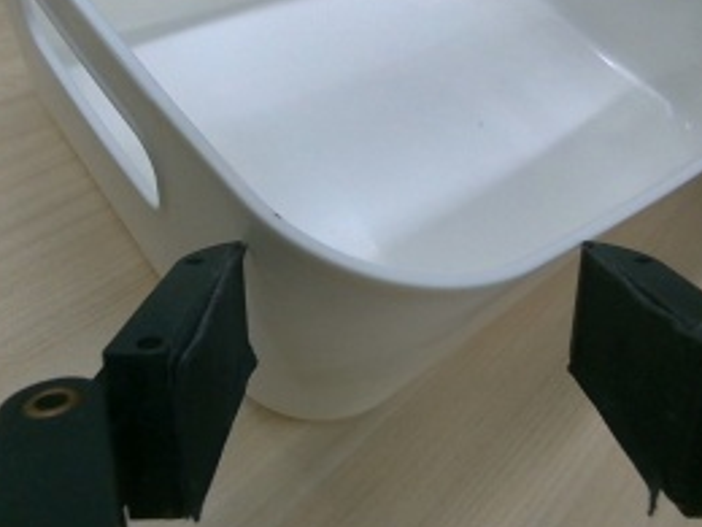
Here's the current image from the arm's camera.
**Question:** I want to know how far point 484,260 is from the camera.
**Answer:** 21.8 centimeters

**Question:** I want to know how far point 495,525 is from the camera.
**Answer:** 16.8 centimeters

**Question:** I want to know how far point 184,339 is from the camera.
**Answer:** 7.3 centimeters

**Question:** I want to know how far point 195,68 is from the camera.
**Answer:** 23.5 centimeters

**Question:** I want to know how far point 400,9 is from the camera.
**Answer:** 28.5 centimeters

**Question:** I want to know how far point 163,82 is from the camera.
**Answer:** 22.8 centimeters

